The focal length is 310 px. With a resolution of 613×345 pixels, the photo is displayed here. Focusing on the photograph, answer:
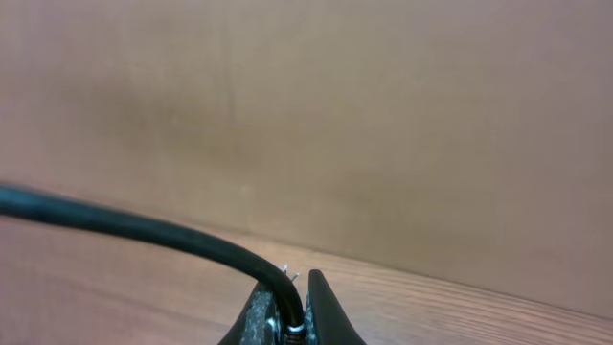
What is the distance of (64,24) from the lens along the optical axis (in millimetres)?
396

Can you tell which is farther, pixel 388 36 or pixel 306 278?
pixel 306 278

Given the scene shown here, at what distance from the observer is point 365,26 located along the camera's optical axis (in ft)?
0.993

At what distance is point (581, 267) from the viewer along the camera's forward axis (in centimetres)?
41.2

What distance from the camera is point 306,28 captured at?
1.046ft

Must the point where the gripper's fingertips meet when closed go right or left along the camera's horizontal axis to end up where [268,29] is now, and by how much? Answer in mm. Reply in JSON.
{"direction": "left", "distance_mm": 37}

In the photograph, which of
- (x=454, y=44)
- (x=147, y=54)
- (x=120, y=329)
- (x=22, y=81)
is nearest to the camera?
(x=454, y=44)

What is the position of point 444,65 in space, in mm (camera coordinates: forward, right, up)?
(305, 139, 104)

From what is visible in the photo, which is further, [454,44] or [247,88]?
[247,88]

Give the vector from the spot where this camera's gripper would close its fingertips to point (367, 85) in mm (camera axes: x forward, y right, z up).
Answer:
(244, 70, 128)

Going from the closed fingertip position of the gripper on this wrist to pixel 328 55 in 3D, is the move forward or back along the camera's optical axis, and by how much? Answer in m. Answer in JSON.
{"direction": "forward", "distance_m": 0.235}

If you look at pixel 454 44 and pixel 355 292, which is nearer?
pixel 454 44

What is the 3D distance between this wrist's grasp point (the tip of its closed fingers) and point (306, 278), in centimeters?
42.9

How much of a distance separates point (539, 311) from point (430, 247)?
189 mm

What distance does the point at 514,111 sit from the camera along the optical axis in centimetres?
31.3

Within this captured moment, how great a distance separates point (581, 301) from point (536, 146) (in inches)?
11.55

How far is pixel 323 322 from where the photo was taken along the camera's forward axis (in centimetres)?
6.2

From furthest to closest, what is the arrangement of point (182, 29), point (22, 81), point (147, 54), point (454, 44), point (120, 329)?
point (22, 81) → point (120, 329) → point (147, 54) → point (182, 29) → point (454, 44)

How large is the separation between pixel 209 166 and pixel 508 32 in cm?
41.0

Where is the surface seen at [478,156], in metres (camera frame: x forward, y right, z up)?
(0.354, 0.201, 0.016)

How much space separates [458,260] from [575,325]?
18.5 centimetres

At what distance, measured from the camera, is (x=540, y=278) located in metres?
0.443

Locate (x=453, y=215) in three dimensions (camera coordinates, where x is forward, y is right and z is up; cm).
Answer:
(41.5, 20.1, -5.9)

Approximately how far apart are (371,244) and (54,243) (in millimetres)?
553

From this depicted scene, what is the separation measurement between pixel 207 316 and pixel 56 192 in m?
0.454

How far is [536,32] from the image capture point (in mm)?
267

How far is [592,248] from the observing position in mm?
388
